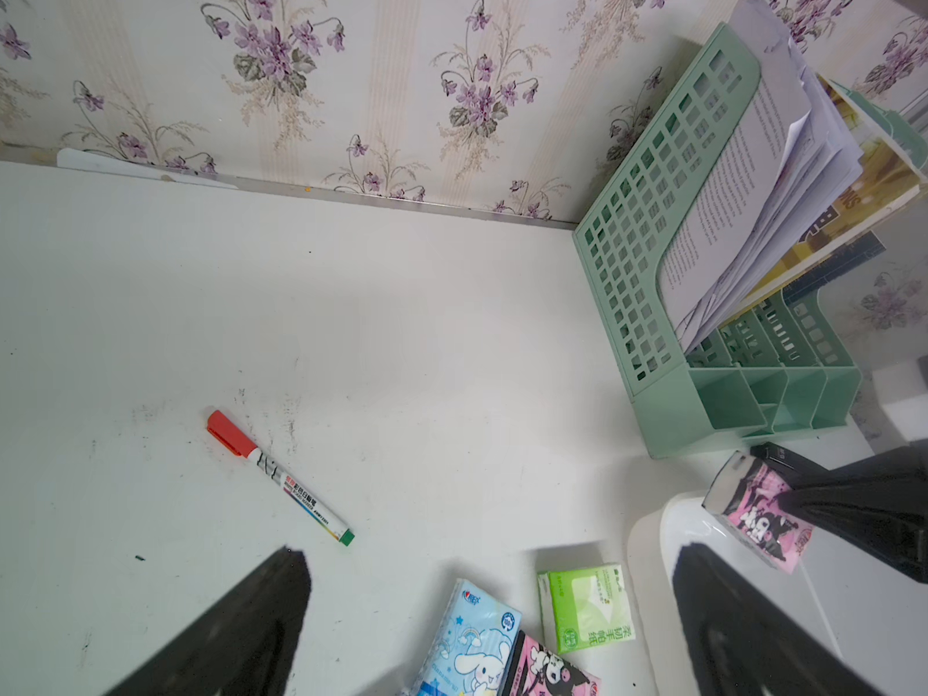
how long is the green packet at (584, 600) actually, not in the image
7.7 cm
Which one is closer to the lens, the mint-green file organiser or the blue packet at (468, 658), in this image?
The blue packet
